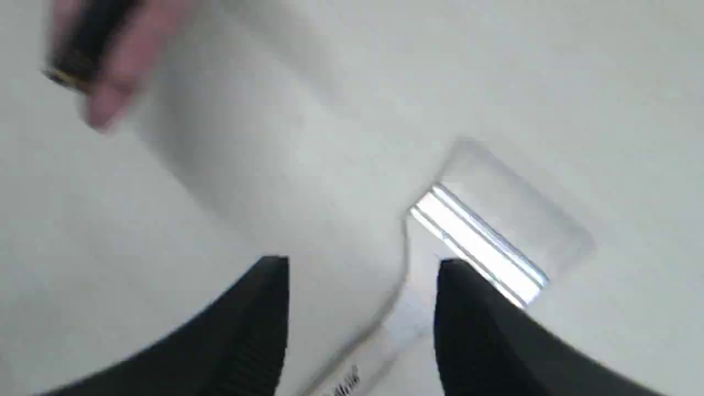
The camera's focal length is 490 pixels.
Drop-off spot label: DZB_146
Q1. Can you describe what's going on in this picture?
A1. Two dark gripper fingers reach in from the bottom edge over a plain, pale surface. Between and beyond them lies a white, flat-ended object with a shiny metallic band, which looks like a paintbrush. At the top left there is a blurry pinkish and black shape, possibly a hand holding something.

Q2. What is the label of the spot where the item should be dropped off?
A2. DZB_146

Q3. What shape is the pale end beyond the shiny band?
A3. Roughly rectangular, with rounded corners

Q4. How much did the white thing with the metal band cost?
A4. The photo doesn't show its price, so I can't tell.

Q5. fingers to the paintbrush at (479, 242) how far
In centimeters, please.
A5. 21.3 cm.

